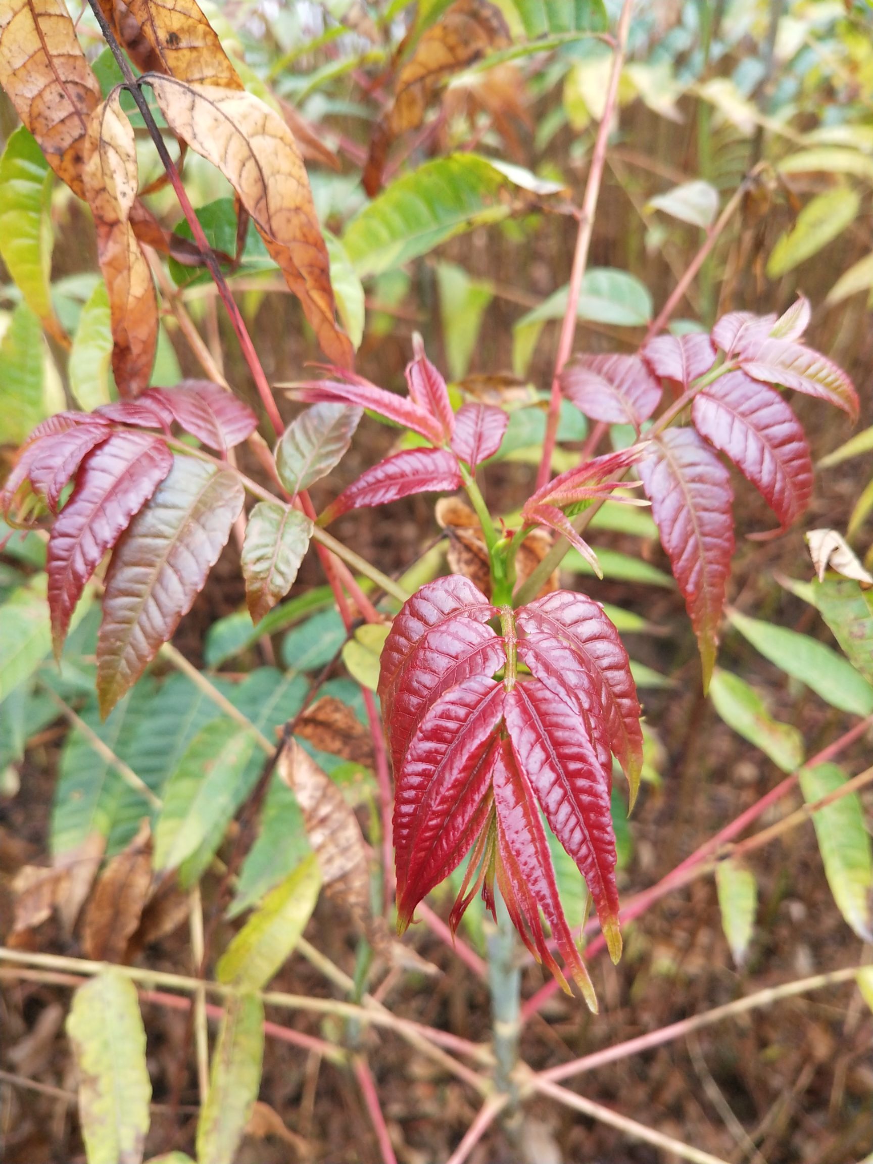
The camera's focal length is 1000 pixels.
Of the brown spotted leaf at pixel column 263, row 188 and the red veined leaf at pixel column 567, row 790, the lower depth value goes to the red veined leaf.
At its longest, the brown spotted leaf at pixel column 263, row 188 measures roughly 0.10 m.
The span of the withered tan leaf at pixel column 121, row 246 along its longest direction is 0.09 m.
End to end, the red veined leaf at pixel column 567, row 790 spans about 0.07 m.
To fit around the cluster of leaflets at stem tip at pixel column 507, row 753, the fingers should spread 0.07 m.
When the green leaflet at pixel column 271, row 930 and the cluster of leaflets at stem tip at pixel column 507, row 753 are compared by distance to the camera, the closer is the cluster of leaflets at stem tip.
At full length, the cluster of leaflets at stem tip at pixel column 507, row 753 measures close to 0.11 m.
